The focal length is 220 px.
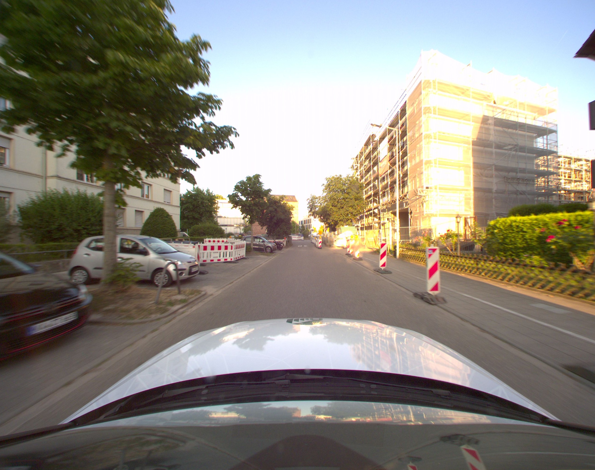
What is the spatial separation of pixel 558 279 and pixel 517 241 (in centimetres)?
383

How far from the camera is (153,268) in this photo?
6.68 m

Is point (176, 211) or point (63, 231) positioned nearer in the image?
point (63, 231)

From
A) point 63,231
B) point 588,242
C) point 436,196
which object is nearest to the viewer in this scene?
point 588,242

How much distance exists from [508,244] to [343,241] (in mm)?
16653

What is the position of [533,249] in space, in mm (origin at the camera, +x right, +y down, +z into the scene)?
(9204, 608, 8831)

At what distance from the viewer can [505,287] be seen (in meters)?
6.22

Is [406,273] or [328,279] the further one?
[406,273]

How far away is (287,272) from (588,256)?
10.1m

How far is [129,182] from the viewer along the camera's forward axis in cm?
559

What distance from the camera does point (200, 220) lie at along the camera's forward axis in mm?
43485

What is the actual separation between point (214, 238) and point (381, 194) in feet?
72.2

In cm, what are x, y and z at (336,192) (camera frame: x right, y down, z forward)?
(530, -612, 3371)

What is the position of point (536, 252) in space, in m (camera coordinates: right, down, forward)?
(9.22, 0.72, 8.73)

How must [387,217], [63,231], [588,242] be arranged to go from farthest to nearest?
[387,217], [63,231], [588,242]

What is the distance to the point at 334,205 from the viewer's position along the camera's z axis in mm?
32694

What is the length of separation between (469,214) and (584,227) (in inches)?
462

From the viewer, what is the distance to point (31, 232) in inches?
477

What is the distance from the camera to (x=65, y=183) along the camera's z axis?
14.7 metres

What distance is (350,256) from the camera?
16214 mm

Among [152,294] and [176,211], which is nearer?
[152,294]

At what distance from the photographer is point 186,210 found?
4181 cm

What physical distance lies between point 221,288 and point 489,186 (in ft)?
79.5
